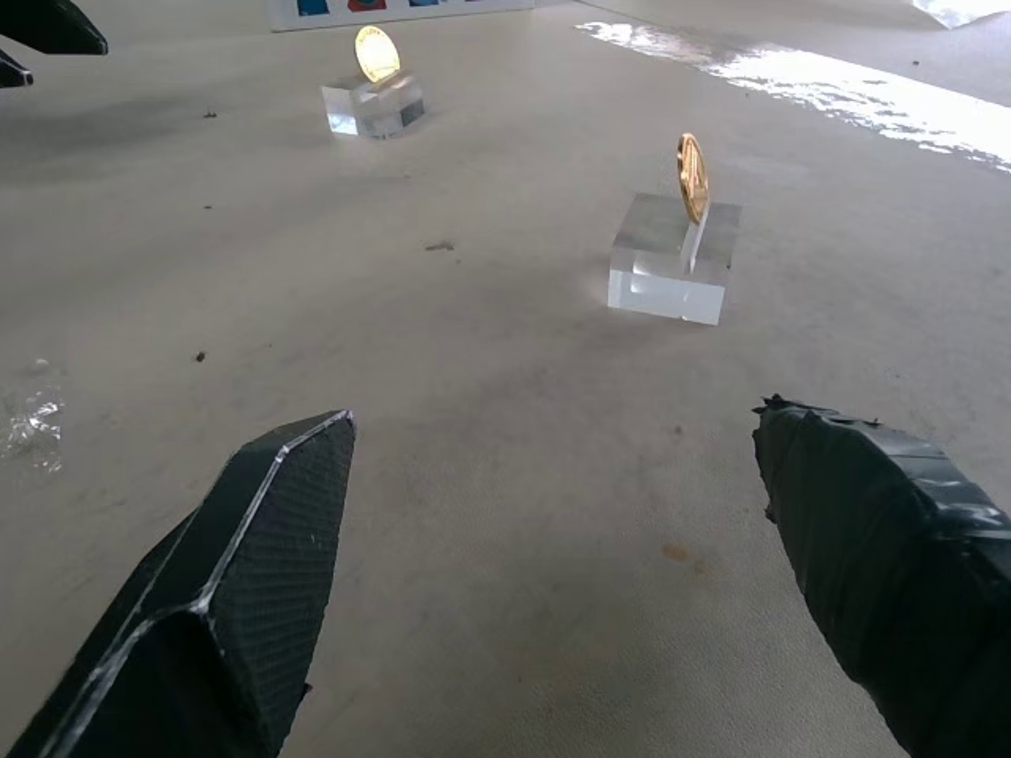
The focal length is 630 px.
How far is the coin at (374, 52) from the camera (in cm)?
26.5
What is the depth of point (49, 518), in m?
0.137
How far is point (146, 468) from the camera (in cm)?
14.6
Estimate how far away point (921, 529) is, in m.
0.065
